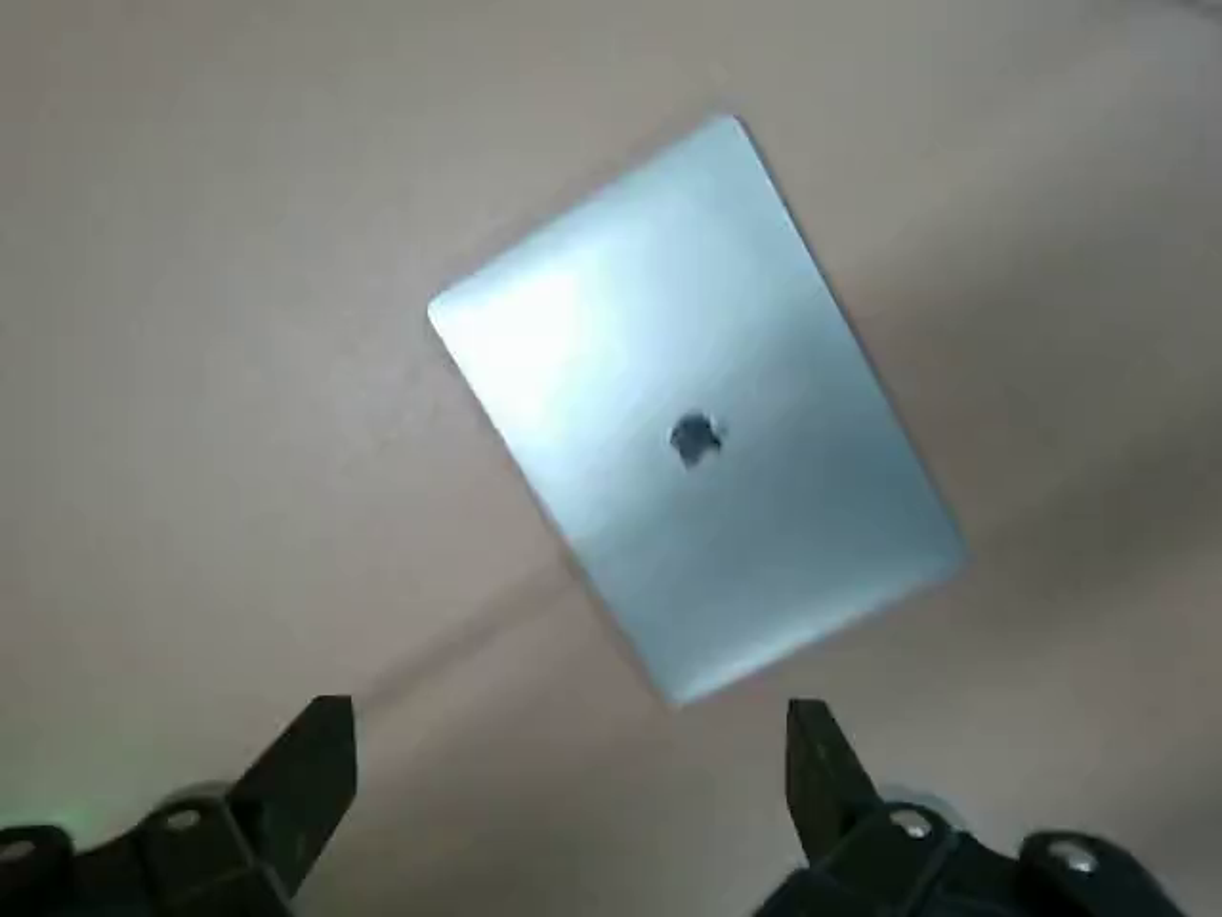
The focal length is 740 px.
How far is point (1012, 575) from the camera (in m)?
0.473
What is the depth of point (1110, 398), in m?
0.444
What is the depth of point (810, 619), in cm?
49.0
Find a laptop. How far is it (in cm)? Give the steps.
Position in the image: (699, 413)
Edge pixels: (578, 207), (810, 642)
Span in pixels = √((810 − 578)² + (642 − 207)²) = 493 px
Real span ≈ 31.5 cm
Distance = focal length × real span / span in pixels = 740 × 31.5 / 493 = 47.3 cm
